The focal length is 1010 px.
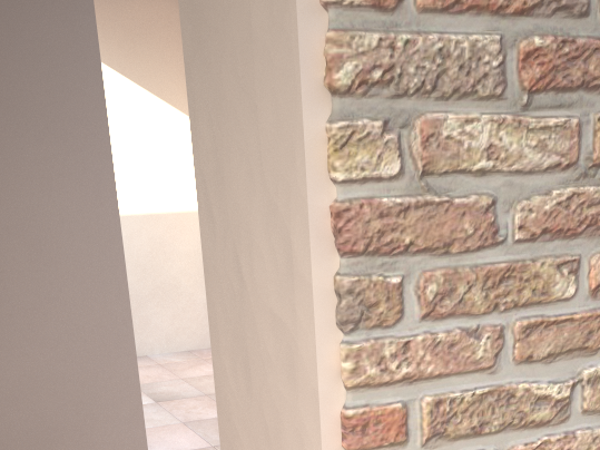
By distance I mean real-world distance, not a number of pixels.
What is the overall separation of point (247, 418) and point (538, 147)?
1.68 ft

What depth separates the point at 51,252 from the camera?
389 centimetres

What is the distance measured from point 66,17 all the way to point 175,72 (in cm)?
318

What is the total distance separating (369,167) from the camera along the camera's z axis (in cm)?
111

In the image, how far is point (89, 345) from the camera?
3954mm

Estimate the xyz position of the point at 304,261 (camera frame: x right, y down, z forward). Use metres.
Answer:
(0.00, 0.04, 1.13)

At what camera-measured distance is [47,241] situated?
3886 mm

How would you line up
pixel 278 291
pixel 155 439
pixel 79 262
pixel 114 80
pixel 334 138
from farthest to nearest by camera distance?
pixel 114 80, pixel 155 439, pixel 79 262, pixel 278 291, pixel 334 138

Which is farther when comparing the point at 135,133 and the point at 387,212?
the point at 135,133

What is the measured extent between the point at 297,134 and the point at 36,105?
9.52 ft

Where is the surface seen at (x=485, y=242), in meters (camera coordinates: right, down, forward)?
(0.21, 0.02, 1.18)

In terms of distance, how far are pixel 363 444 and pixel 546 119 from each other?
0.42 m

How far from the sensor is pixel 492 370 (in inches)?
47.3

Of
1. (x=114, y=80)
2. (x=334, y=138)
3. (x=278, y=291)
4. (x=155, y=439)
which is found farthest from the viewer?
(x=114, y=80)

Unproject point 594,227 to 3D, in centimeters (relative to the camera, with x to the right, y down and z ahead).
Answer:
(36, 0, 124)

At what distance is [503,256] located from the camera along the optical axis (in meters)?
1.19

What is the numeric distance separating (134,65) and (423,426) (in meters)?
6.02

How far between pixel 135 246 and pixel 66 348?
10.2ft

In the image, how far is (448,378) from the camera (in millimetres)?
1178

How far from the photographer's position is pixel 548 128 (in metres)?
1.20

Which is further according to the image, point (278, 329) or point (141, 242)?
point (141, 242)

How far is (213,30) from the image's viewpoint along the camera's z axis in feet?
4.36

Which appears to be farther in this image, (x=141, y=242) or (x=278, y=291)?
(x=141, y=242)
